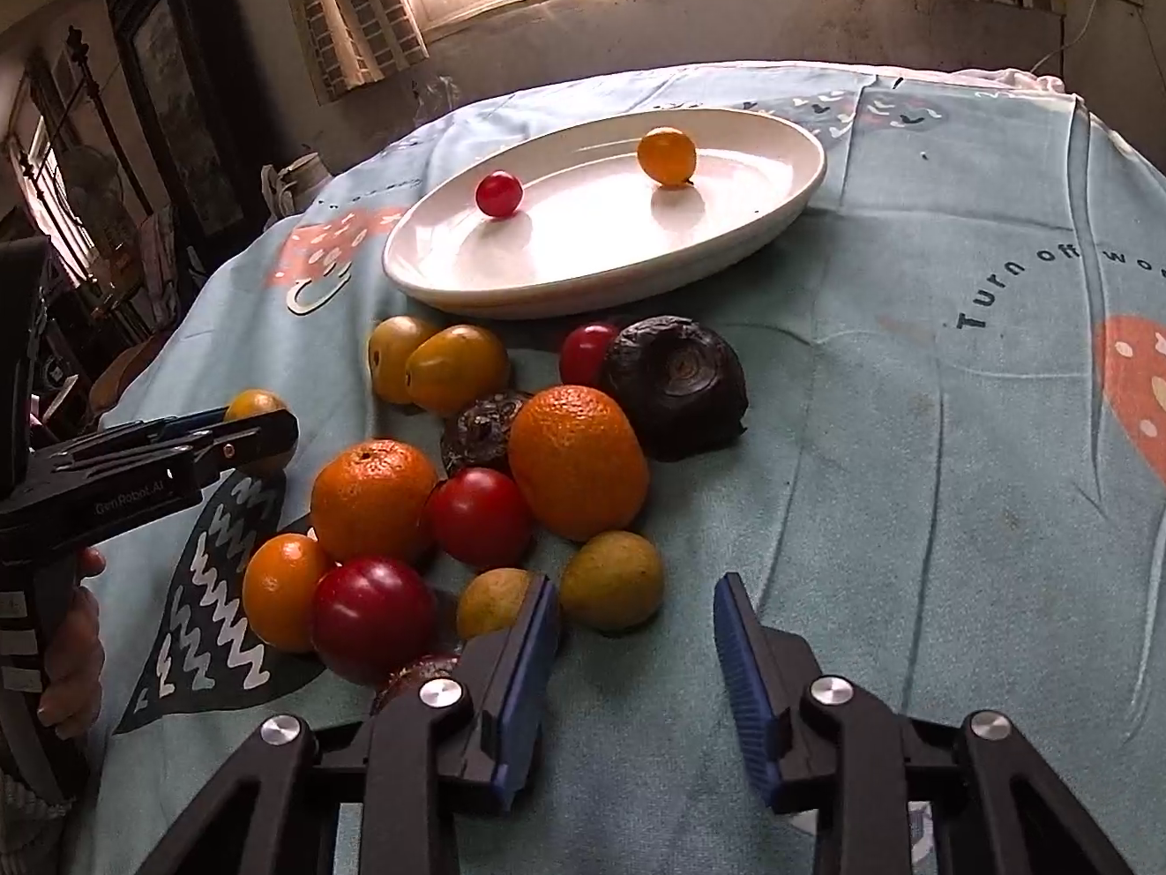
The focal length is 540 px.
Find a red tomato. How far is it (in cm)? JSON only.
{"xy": [479, 516], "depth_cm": 15.1}
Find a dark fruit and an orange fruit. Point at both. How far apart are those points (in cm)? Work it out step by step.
Dark fruit: at (676, 377), depth ≈ 16.6 cm
Orange fruit: at (572, 448), depth ≈ 14.3 cm
Gap across the image ≈ 3.6 cm
Depth gap = 16.6 − 14.3 = 2.3 cm
Straight-line distance = √(gap across the image² + depth gap²) = √(3.6² + 2.3²) = 4.3 cm
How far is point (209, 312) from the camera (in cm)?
35.8
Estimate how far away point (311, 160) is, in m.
0.854
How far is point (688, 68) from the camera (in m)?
0.552
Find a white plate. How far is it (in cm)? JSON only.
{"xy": [592, 237], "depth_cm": 27.9}
